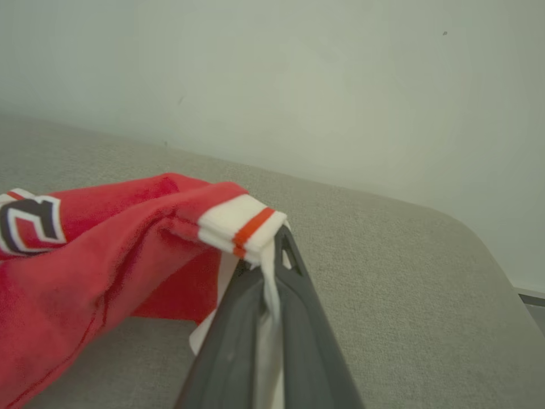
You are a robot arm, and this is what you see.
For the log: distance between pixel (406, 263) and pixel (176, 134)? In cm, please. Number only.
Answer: 45.8
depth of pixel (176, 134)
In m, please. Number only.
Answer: 0.547
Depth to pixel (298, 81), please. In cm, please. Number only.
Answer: 47.5
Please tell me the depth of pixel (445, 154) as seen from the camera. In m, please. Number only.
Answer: 0.526
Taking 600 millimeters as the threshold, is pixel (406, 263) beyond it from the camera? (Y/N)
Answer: N.
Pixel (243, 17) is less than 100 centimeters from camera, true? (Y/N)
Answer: Y.
